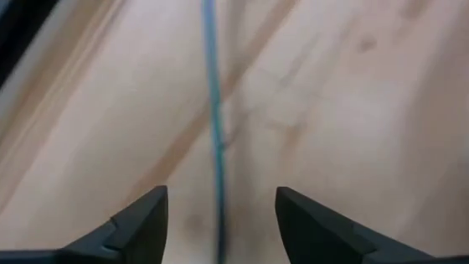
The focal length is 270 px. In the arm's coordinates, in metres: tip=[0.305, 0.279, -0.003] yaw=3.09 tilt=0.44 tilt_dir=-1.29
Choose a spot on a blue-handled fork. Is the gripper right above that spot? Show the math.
Blue-handled fork: pixel (213, 126)
Where the gripper would land: (230, 198)
Gap right in the picture: about -0.007 m
Gap up in the picture: about 0.032 m
Picture right, in the arm's axes = (cos(yaw), sin(yaw)) = (cos(3.09), sin(3.09)) = (-0.999, 0.052)
Picture up, in the arm's axes = (-sin(yaw), cos(yaw)) = (-0.052, -0.999)
Move = gap right * picture right + gap up * picture up = -0.007 * (-0.999, 0.052) + 0.032 * (-0.052, -0.999) = (0.005, -0.032) m
New position = tip + move = (0.305, 0.279) + (0.005, -0.032) = (0.310, 0.247) m
Distance to move = sqrt(0.005^2 + (-0.032)^2) = 0.032 m
Lined up (within 0.02 m)? 0.032 >= 0.02, so no
